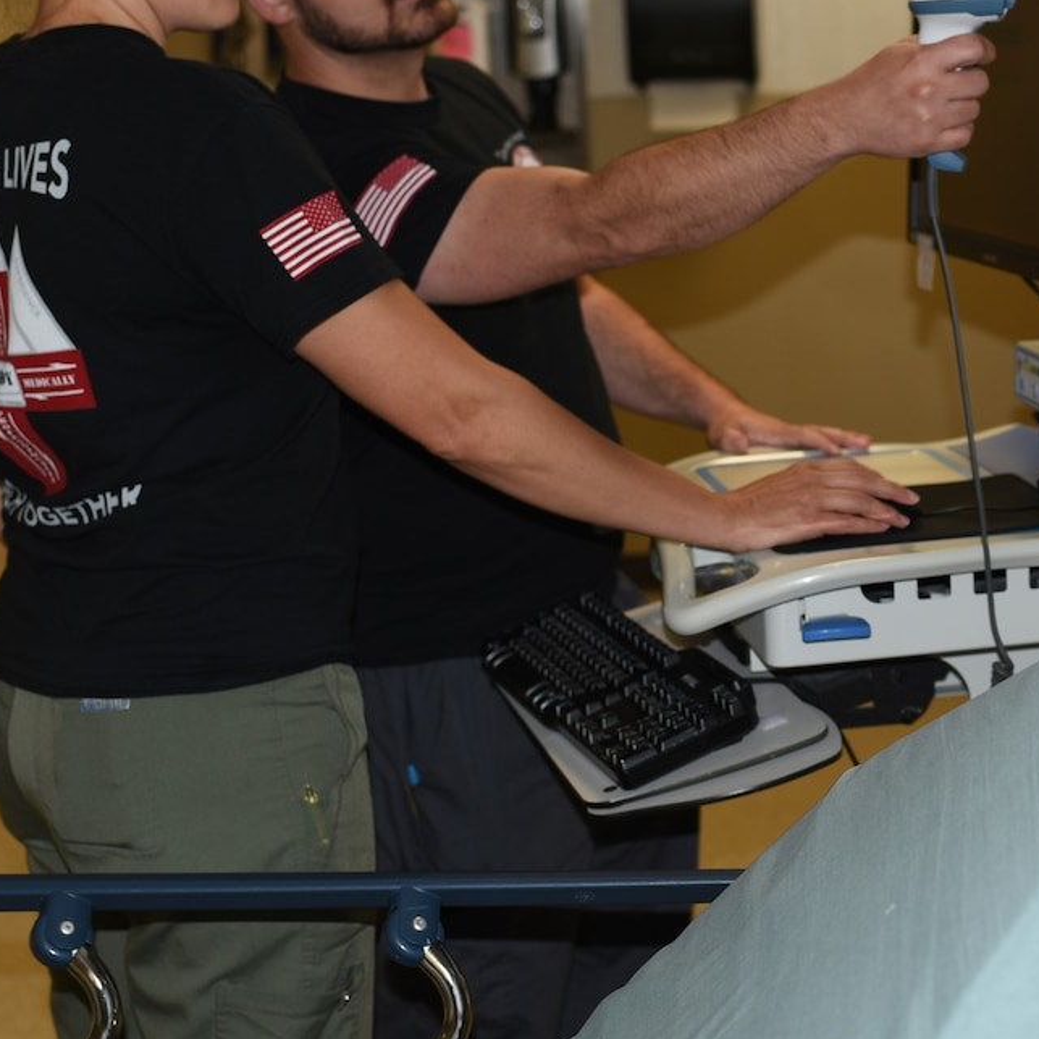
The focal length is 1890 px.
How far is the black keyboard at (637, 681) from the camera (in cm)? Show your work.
Opposite edges: (485, 656), (756, 722)
Real span ~ 27.7 cm
Span in the image = sqrt((756 - 485)**2 + (722 - 656)**2) = 279 px
Distance from the camera = focal length * real span / span in the image = 1890 * 27.7 / 279 = 187.6 cm
